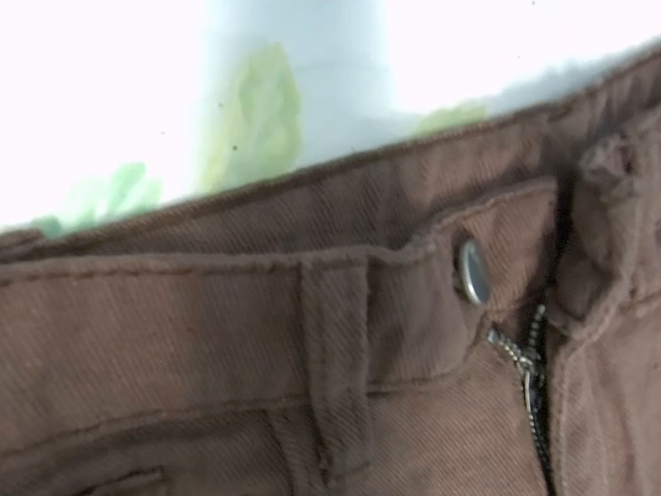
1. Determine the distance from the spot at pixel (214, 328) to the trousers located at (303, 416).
~3.2 cm
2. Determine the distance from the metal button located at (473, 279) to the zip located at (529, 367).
~3.7 cm
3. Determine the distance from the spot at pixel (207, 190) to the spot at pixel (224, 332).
~3.2 cm
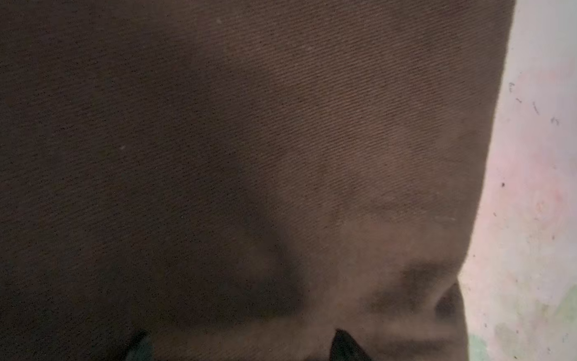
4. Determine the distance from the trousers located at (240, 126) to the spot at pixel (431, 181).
~8.1 cm
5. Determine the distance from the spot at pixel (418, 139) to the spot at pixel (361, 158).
~2.5 cm
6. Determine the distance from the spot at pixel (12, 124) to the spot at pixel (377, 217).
~12.4 cm
